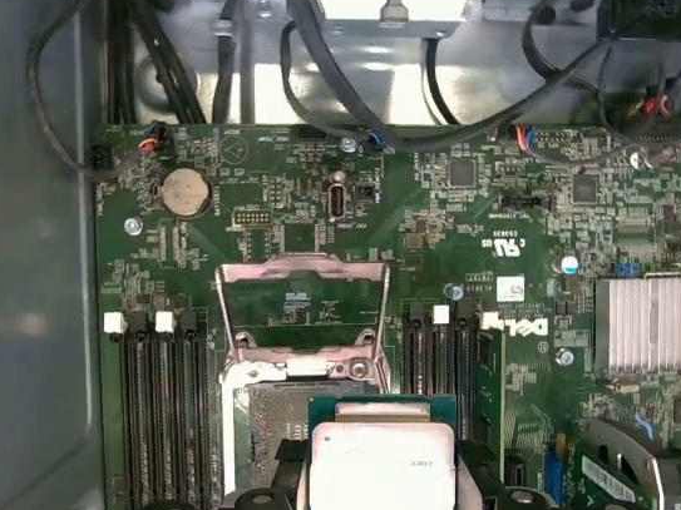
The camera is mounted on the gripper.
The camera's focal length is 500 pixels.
The green board located at (x=455, y=213) — depth in mm? Number only.
=> 227
Estimate depth: the spot at (x=307, y=347). I need it in mm. Number only.
=> 225
Is the spot at (x=630, y=59) more distant from the camera than 100 mm? Yes or no?
=> Yes.
How far from the camera would you say the spot at (x=528, y=336) is in mm? Number only.
=> 229
